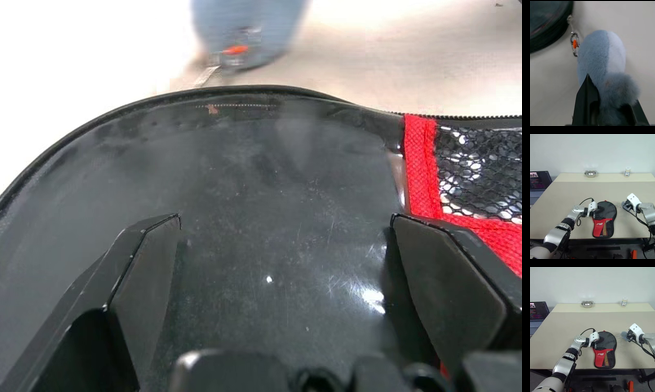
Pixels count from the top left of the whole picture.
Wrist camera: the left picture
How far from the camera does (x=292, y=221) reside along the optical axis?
0.111m

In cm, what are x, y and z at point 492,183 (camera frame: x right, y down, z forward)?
(7.9, -0.5, 10.9)

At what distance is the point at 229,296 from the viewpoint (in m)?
0.097

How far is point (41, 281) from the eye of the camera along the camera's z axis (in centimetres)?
10.2

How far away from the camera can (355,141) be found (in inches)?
4.96

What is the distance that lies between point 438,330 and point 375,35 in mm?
167

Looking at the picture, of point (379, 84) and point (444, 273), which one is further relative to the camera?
point (379, 84)

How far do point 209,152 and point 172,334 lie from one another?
70 millimetres

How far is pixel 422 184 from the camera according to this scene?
0.375 ft

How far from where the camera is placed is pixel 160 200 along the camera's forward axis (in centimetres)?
11.9

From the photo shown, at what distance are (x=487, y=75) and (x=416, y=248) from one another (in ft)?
0.393

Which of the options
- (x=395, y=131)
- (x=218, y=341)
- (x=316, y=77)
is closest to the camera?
(x=218, y=341)

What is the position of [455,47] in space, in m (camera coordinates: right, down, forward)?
(0.104, -0.081, 0.171)

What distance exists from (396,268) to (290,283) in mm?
33

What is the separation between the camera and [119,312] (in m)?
0.060

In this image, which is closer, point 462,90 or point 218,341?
point 218,341

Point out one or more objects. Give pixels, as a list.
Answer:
- glossy clear pocket (269, 187)

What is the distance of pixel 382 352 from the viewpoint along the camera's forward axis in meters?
0.086
